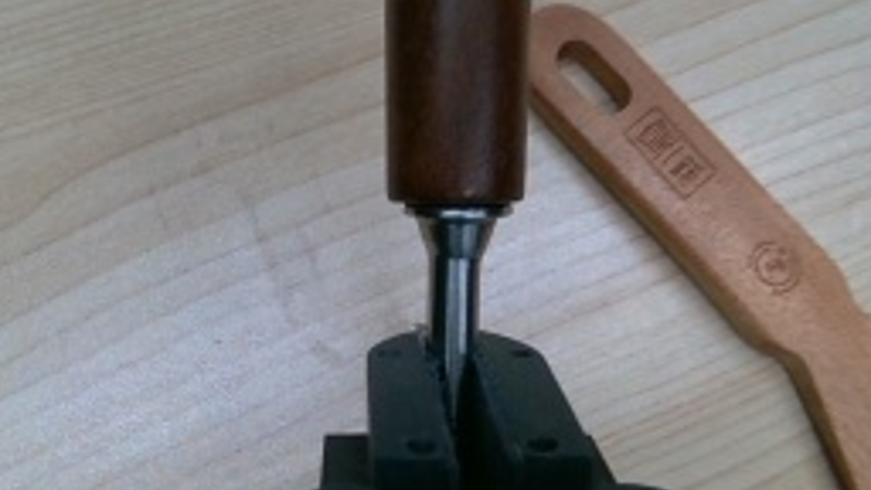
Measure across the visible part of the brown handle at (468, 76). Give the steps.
Actual size ≈ 1.6 cm
Edges: (389, 76), (525, 76)
Apparent size = 525 - 389 = 136 px
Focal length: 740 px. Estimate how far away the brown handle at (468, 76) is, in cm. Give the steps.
Distance = focal length * actual size / apparent size = 740 * 1.6 / 136 = 8.7 cm
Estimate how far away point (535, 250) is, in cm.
16.7
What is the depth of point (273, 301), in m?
0.162
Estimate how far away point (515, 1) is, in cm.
8.4
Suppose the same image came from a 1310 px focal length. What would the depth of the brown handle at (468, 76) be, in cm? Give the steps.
Distance = focal length * actual size / apparent size = 1310 * 1.6 / 136 = 15.4 cm
